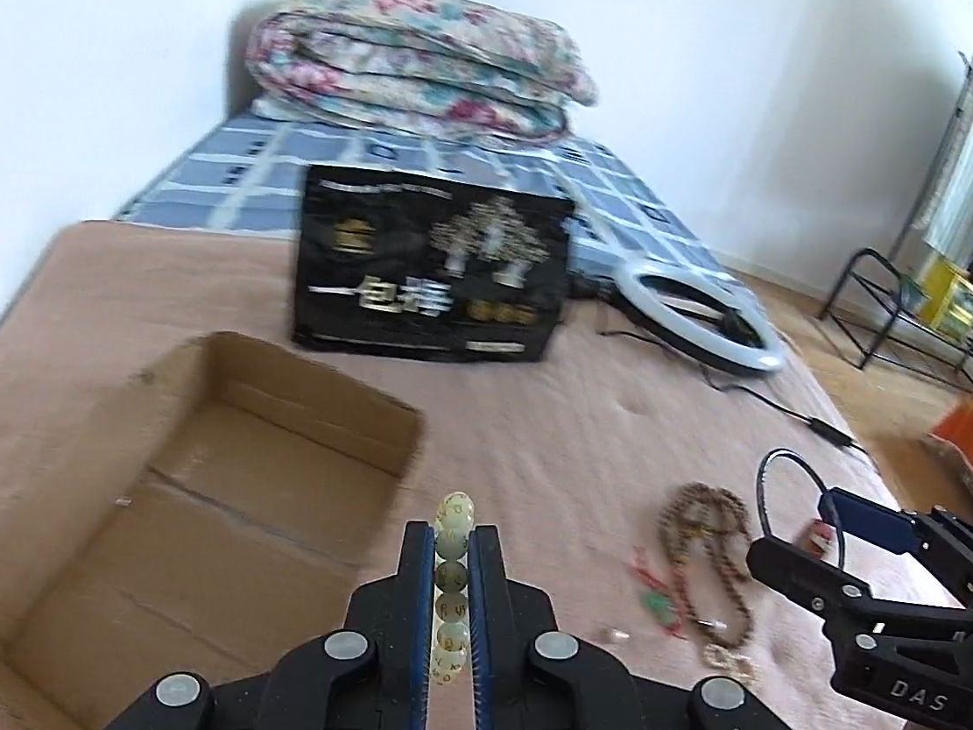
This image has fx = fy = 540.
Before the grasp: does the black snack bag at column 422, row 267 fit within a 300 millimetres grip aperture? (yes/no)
Yes
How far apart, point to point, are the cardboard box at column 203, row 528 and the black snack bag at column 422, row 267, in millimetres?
Around 263 millimetres, point to point.
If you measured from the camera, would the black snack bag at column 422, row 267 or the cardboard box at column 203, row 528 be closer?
The cardboard box is nearer.
